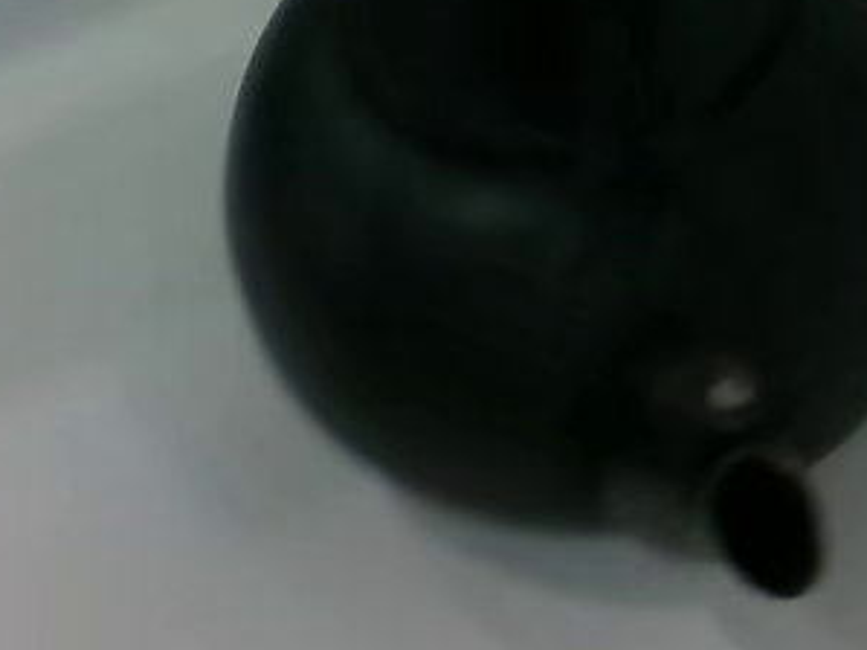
How wide does the hand have to open to take the spout? (in cm)
1.5 cm.
distance from camera to the teapot? (in cm)
25.2 cm.
